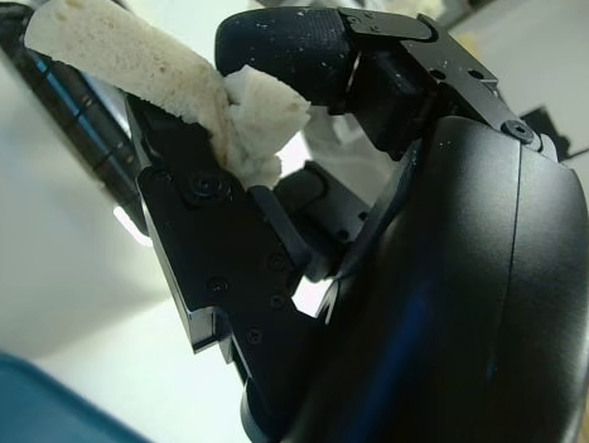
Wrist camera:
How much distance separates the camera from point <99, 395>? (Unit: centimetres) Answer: 29.3 centimetres
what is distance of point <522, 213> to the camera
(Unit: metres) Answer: 0.063 metres
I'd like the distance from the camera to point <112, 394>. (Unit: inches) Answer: 11.9 inches
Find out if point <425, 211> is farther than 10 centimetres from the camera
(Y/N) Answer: N
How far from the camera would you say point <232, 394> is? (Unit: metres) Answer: 0.385 metres
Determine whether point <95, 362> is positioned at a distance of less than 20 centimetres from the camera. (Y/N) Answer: N
